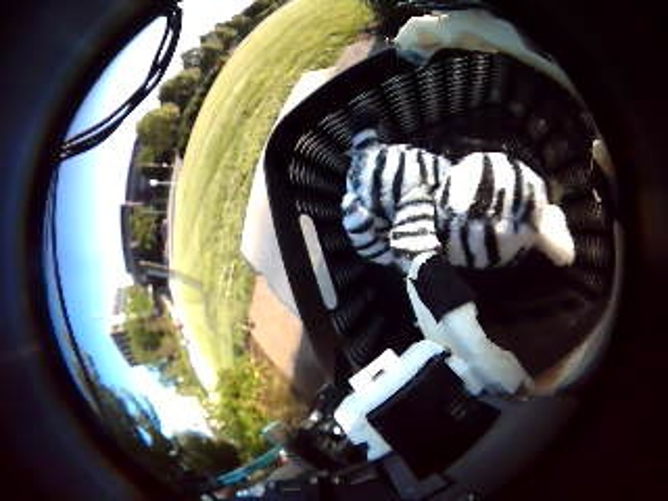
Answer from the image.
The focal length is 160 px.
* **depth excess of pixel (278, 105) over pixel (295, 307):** 77 cm
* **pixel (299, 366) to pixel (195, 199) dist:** 401 cm
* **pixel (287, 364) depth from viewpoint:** 137 cm
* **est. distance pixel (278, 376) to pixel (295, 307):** 192 cm
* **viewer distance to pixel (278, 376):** 151 cm
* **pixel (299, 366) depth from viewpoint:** 126 cm
